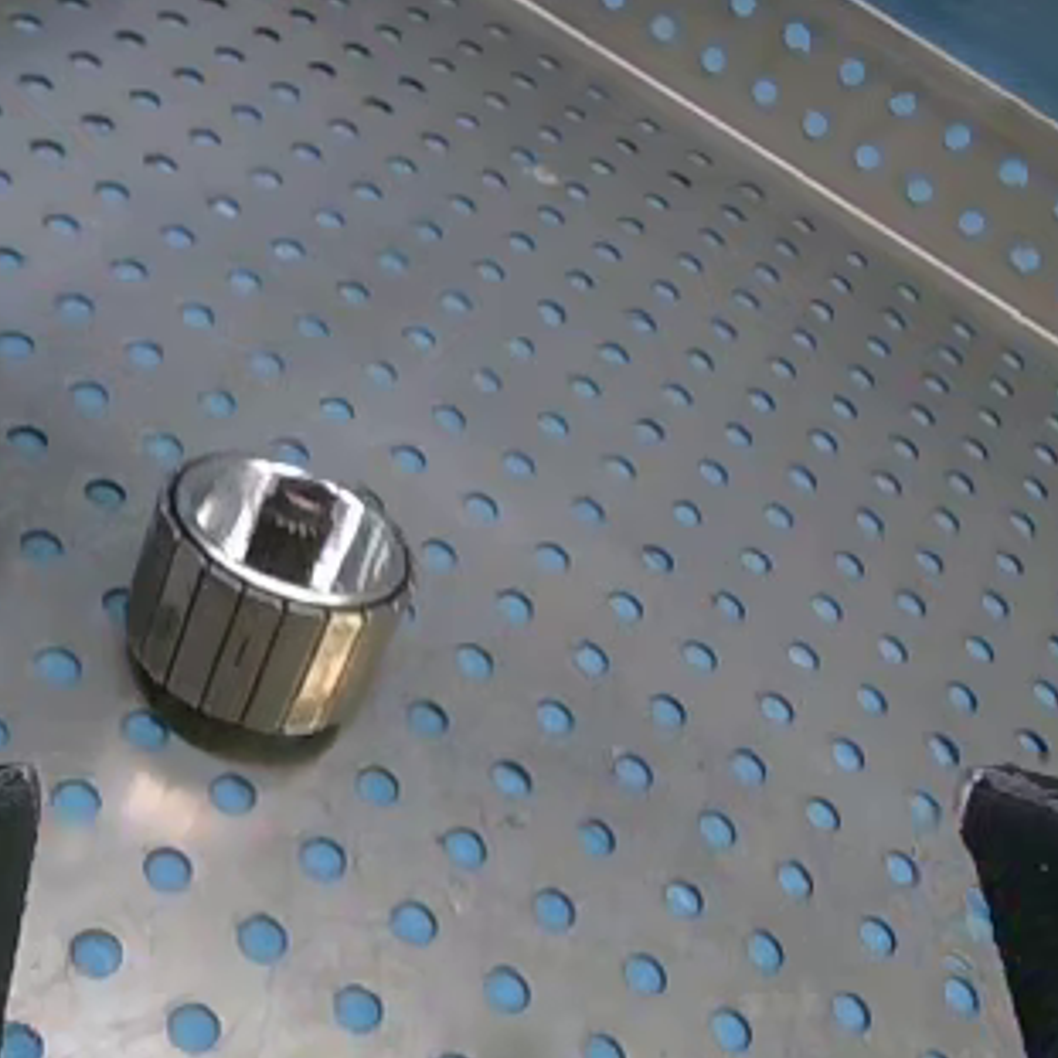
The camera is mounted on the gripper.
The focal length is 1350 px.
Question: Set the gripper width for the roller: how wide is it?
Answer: Probably around 3.5 centimetres.

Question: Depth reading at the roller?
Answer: 16.8 centimetres.

